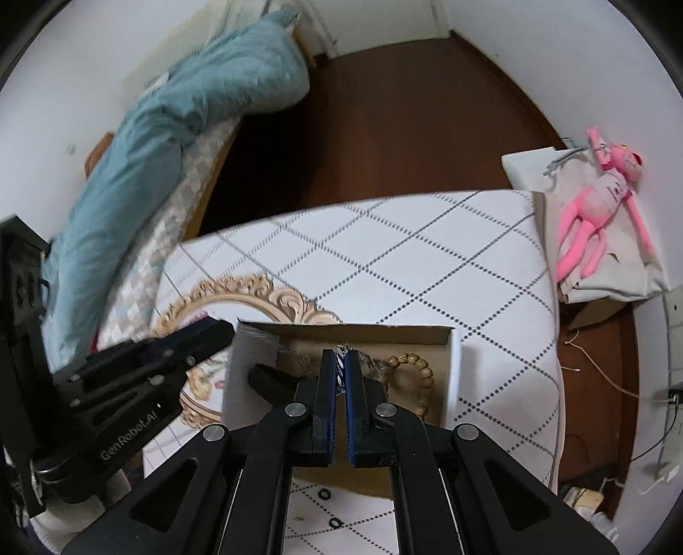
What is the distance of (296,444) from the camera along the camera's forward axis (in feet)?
0.22

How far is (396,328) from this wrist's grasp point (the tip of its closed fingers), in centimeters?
5.9

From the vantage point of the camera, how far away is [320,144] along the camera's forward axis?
1027mm

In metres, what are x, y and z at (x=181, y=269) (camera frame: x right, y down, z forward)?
(-0.266, -0.036, 0.389)

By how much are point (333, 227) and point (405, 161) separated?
71.1cm

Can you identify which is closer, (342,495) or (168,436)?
(342,495)

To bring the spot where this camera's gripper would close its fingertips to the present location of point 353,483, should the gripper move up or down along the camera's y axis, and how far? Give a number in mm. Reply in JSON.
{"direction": "down", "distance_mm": 99}

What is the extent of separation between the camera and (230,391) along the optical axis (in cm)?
20.0

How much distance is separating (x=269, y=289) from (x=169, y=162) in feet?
1.43

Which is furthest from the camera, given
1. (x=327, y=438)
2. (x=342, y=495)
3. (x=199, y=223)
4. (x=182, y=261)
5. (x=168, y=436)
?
(x=199, y=223)

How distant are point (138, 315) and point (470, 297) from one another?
0.54 metres

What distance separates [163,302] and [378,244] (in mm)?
367

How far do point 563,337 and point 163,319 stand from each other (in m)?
0.88

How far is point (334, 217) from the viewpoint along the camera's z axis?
0.30 m

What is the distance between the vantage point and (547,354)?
17.6 centimetres

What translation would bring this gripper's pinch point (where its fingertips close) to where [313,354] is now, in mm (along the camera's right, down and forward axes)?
(-27, 26, 126)

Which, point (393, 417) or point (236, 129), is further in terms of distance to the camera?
point (236, 129)

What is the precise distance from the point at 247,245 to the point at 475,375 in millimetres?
313

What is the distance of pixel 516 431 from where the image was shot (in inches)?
6.53

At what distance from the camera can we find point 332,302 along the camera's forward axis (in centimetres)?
27.0

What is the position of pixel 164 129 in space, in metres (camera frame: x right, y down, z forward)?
(-0.396, -0.366, 0.418)

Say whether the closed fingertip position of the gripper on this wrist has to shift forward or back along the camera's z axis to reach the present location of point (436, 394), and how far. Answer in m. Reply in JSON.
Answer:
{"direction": "forward", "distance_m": 0.072}

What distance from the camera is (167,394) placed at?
0.289 ft

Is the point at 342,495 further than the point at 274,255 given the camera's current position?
No

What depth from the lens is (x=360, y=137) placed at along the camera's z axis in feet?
3.15

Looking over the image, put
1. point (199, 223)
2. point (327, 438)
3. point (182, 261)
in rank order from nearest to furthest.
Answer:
point (327, 438) < point (182, 261) < point (199, 223)

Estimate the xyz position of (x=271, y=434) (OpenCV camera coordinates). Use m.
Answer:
(-0.019, 0.041, 0.066)
